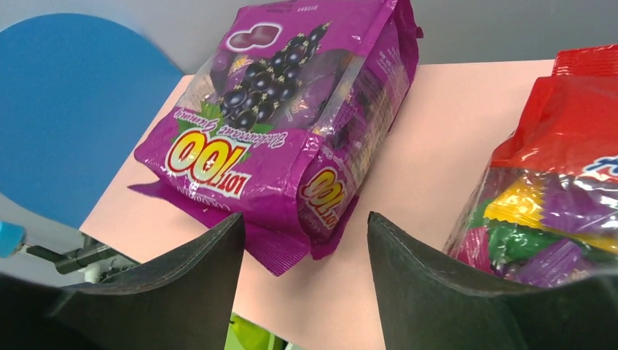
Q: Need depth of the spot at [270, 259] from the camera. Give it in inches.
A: 5.8 inches.
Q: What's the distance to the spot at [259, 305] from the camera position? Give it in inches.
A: 7.3 inches.
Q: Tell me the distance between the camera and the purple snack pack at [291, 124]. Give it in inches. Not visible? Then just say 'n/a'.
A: 6.3 inches.
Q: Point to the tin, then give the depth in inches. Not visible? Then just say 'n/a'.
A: n/a
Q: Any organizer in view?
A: No.
